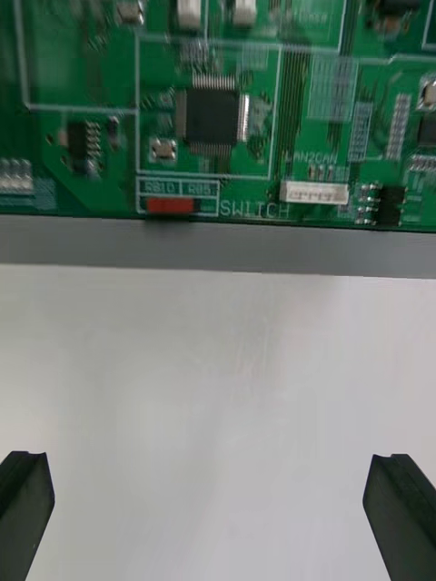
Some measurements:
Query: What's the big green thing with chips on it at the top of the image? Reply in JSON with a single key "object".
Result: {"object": "printed circuit board"}
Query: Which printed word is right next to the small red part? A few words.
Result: The word SWITCH
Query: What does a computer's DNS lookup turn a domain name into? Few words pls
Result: An IP address
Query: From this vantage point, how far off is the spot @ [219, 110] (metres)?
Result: 0.067 m.
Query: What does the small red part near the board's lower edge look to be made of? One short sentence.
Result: It looks like it's made of plastic.
